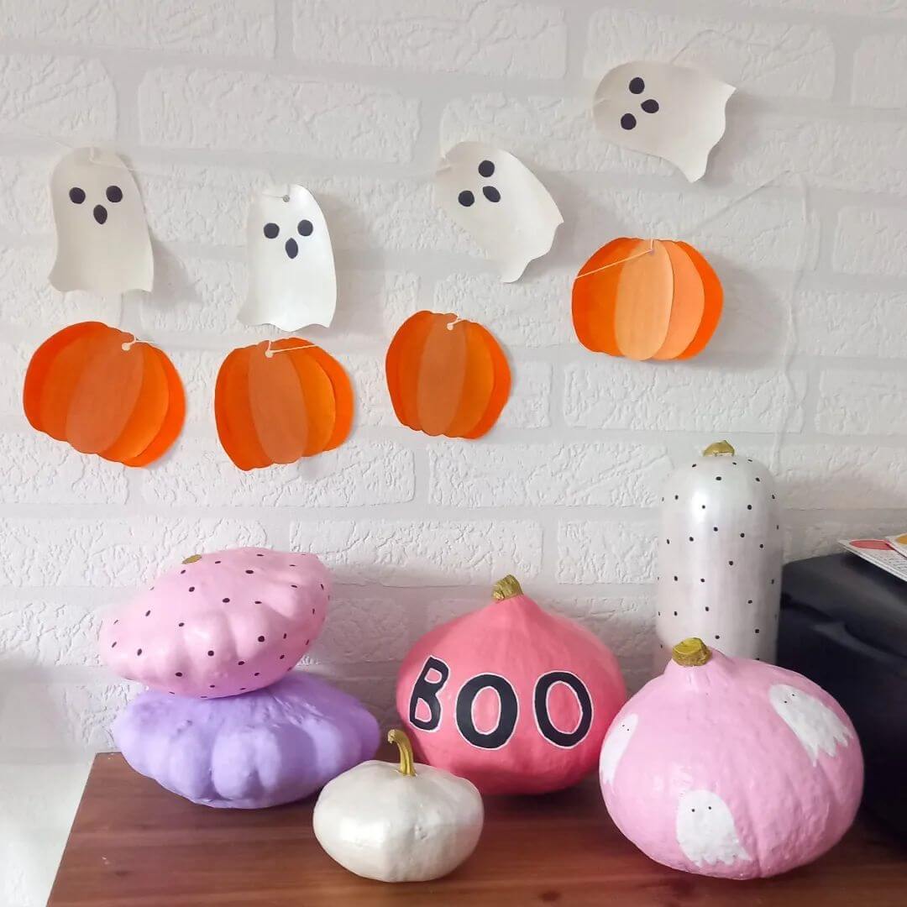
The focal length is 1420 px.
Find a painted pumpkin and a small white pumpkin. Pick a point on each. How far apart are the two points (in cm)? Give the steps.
Painted pumpkin: pixel (248, 741), depth ≈ 101.4 cm
Small white pumpkin: pixel (398, 819), depth ≈ 93.4 cm
Gap across the image ≈ 11.6 cm
Depth gap = 101.4 − 93.4 = 8.0 cm
Total distance = √(gap across the image² + depth gap²) = √(11.6² + 8.0²) = 14.1 cm
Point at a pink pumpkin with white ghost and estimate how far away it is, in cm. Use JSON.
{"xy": [731, 768], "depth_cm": 92.9}
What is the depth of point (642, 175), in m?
1.174
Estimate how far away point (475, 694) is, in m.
1.041
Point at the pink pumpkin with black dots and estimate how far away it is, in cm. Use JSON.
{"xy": [220, 622], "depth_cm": 101.3}
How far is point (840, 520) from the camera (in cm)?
124.0
